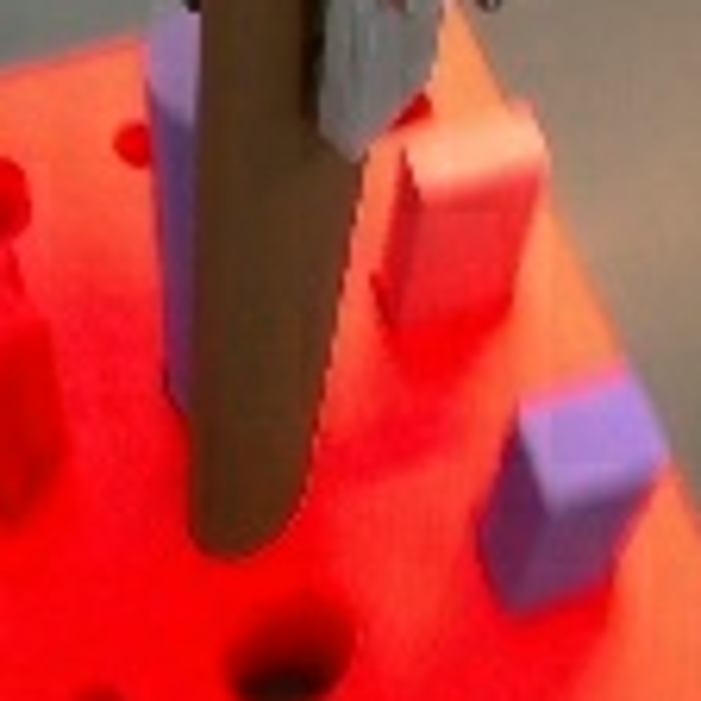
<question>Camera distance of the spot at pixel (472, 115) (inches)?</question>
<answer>approximately 14.1 inches</answer>
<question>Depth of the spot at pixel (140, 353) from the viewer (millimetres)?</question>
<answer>approximately 303 millimetres</answer>
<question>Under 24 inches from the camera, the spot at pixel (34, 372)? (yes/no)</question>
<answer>yes</answer>
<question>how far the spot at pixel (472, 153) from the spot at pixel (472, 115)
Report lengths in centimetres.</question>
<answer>approximately 8.1 centimetres</answer>
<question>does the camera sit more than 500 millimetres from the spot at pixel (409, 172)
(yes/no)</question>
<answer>no</answer>
